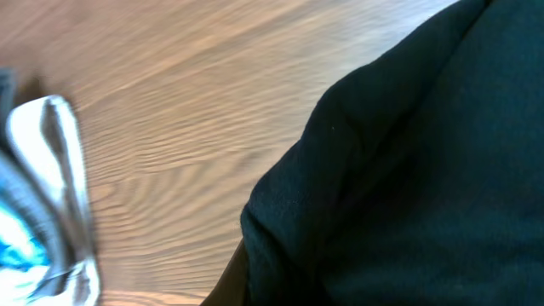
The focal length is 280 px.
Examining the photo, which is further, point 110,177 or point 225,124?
point 110,177

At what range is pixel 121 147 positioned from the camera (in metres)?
0.29

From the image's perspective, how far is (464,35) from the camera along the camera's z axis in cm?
14.4

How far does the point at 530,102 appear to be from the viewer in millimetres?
135

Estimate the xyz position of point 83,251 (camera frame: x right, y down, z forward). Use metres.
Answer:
(-0.213, 0.111, 0.309)

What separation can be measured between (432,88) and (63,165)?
1.170ft

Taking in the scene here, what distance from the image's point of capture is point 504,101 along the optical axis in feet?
0.45

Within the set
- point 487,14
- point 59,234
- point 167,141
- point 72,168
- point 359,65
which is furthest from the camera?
point 72,168

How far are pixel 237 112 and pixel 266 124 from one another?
0.091 ft

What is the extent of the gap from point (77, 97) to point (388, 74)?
1.071 feet

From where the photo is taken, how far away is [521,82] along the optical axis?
0.443 feet

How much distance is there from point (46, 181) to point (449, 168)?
36.2 centimetres

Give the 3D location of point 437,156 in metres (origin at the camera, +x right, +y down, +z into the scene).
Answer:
(0.091, 0.002, 0.150)

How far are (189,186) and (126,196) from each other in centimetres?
9.0

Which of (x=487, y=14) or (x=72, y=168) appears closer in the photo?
(x=487, y=14)

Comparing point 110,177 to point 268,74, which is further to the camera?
point 110,177

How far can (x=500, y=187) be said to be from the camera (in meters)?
0.14

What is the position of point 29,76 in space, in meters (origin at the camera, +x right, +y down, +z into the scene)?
(-0.305, -0.096, 0.346)

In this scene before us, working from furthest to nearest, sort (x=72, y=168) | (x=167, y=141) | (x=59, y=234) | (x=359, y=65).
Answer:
(x=72, y=168) → (x=59, y=234) → (x=167, y=141) → (x=359, y=65)

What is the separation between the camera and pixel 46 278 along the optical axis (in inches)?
10.67

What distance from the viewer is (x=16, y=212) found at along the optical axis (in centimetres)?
26.6

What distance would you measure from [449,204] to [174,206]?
223mm

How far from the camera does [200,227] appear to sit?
0.831 feet
